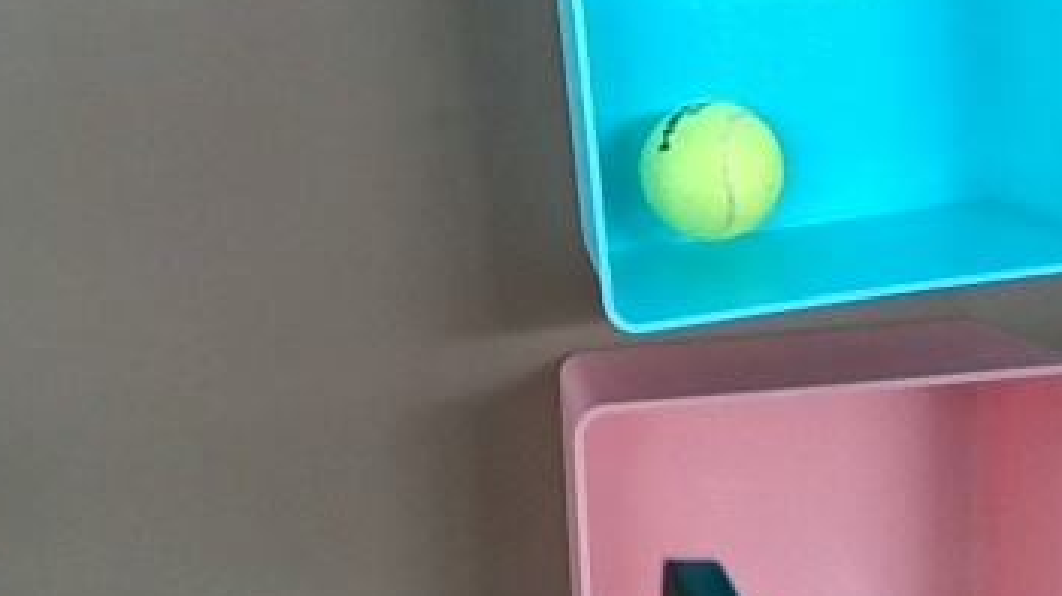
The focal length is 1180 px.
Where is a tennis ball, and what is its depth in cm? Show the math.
Pixel: (709, 167)
Edges: (639, 169), (782, 169)
Size in the image = 782 - 639 = 143 px
Real size ≈ 6.4 cm
Depth = focal length · real size / size in the image = 1180 · 6.4 / 143 = 52.8 cm
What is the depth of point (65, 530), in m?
0.612
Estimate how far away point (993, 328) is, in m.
0.589
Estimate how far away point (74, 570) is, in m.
0.615
